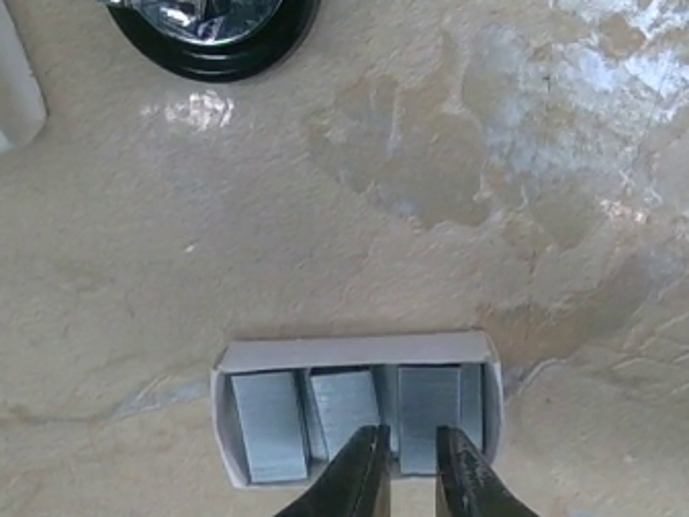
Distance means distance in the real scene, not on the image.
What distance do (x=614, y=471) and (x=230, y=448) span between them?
8.6 cm

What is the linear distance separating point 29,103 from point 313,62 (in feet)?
0.167

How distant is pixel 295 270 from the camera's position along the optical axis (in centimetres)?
16.4

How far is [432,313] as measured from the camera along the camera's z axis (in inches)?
6.50

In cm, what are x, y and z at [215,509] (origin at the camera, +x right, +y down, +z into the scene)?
(-3.1, 6.0, 19.0)

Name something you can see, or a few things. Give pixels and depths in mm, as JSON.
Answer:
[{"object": "small white tray", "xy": [358, 346], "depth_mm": 163}, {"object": "staples", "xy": [350, 407], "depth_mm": 159}]

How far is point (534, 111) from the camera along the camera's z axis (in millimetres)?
148

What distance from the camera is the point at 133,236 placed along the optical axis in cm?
16.5

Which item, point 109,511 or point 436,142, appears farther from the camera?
point 109,511

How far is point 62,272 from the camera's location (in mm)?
170

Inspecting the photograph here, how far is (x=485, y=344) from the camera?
160 millimetres

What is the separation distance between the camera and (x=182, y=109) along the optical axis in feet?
0.507

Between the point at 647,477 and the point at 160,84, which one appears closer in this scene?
the point at 160,84

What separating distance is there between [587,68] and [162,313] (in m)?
0.097

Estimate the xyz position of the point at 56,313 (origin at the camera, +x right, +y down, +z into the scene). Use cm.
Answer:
(-6.0, 1.2, 17.4)

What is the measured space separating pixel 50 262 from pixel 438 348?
0.080 m

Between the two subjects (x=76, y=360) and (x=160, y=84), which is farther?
(x=76, y=360)

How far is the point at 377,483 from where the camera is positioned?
11.4cm
